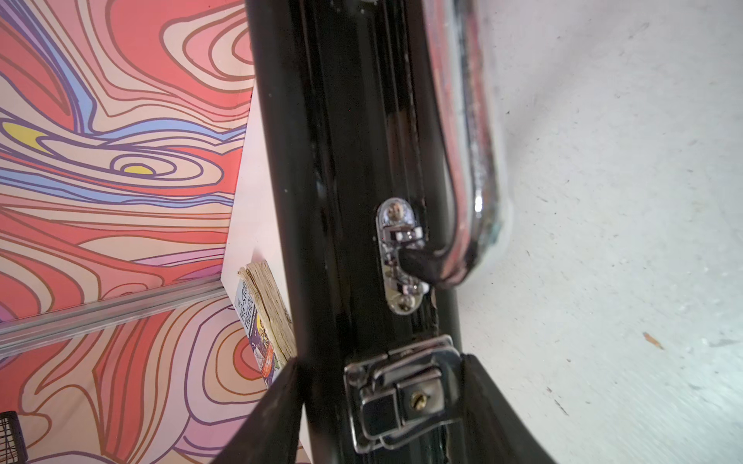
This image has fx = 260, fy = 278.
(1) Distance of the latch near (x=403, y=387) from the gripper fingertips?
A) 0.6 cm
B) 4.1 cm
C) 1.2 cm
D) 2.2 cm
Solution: D) 2.2 cm
